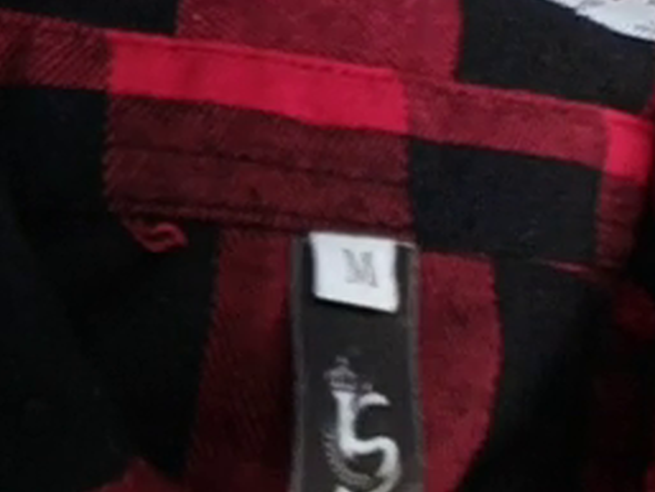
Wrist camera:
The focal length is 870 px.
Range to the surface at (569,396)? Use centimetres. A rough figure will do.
Roughly 12 centimetres.

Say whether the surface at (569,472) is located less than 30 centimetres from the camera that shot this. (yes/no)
yes

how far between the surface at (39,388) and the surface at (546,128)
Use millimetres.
Around 79 millimetres.

